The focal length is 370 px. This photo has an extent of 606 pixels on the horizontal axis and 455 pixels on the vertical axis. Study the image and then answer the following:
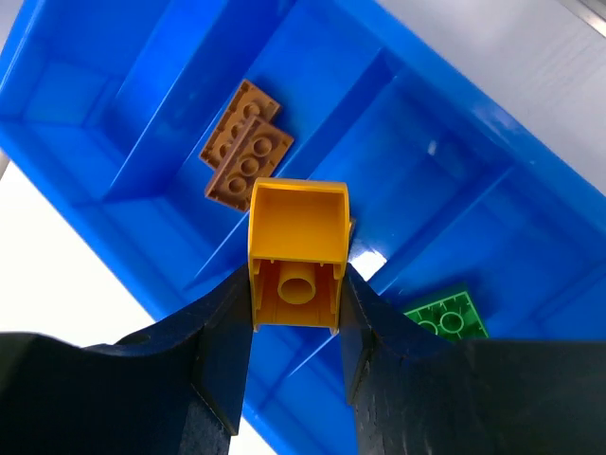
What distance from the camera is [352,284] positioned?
0.381 ft

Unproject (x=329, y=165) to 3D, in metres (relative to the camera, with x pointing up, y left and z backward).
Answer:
(0.040, -0.012, -0.250)

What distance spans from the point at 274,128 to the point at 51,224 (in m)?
0.25

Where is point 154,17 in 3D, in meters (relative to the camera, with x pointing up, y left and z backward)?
(0.151, 0.114, -0.267)

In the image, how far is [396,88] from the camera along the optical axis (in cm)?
22.9

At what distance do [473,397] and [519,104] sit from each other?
0.23 metres

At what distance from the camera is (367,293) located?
110 mm

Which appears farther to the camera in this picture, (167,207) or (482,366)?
(167,207)

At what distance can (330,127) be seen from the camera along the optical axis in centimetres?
20.8

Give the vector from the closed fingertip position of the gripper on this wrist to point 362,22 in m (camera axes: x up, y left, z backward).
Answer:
(0.104, -0.027, -0.006)

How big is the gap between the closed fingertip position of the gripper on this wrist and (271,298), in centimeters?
1.4

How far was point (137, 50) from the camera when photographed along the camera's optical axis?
277 millimetres

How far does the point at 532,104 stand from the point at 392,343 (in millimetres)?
200

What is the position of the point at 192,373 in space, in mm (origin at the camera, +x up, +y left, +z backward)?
(-28, 22, -69)

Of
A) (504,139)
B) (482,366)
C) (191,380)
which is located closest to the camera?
(482,366)

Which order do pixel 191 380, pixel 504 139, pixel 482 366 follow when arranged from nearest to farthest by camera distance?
1. pixel 482 366
2. pixel 191 380
3. pixel 504 139

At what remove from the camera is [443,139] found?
0.23 metres

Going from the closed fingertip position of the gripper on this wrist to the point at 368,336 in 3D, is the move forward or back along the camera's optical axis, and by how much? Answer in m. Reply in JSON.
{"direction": "back", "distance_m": 0.070}

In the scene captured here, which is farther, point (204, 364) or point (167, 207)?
point (167, 207)

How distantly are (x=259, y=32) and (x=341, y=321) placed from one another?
0.633 ft

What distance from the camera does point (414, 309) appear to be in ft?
0.74

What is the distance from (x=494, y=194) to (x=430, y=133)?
0.05 meters

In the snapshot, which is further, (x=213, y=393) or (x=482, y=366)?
(x=213, y=393)

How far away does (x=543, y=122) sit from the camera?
0.691 ft

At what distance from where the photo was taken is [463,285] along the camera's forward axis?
226 mm

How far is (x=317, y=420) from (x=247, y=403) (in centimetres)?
4.9

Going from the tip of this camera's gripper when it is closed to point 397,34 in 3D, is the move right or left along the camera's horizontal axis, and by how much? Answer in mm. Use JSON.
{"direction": "right", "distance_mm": 41}
